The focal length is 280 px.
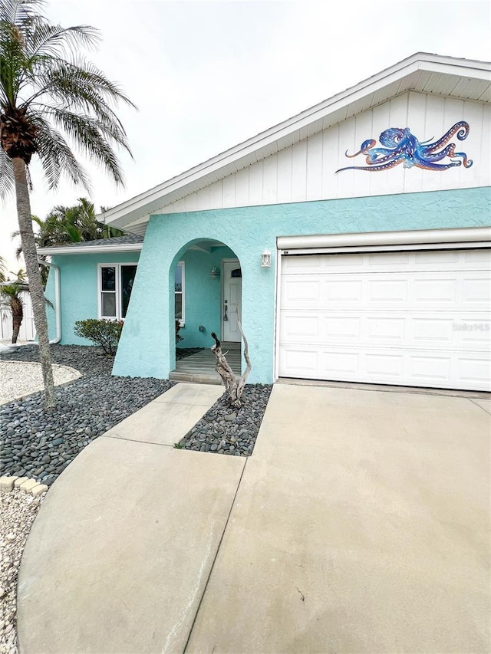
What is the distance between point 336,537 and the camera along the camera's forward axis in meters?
2.01

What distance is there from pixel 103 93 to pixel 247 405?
5.86 meters

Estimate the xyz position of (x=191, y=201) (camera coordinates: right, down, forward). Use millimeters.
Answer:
(-1060, -2466, 5508)

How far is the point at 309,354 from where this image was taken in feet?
17.9

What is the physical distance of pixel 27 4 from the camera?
402 centimetres

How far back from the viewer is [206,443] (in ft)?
10.9

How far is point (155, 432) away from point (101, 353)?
582 centimetres

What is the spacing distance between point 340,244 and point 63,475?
510cm

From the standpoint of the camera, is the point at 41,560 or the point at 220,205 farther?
the point at 220,205

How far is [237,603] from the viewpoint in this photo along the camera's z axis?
1.58 metres

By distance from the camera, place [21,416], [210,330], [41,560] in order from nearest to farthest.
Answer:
[41,560], [21,416], [210,330]

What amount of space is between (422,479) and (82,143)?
727 cm

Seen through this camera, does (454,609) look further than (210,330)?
No

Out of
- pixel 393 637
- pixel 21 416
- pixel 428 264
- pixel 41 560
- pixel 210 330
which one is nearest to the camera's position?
pixel 393 637

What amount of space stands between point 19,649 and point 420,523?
2.56m

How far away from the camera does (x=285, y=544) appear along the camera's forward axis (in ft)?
6.39

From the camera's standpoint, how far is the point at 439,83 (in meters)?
4.27

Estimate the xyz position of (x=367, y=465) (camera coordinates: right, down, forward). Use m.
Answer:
(1.24, 1.42, 2.87)

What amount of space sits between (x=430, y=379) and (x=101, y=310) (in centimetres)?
939

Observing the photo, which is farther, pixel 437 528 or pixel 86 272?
pixel 86 272

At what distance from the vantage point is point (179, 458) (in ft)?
9.85

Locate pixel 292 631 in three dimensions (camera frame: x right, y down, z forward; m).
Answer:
(0.24, 1.56, 1.44)

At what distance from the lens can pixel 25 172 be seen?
420 cm
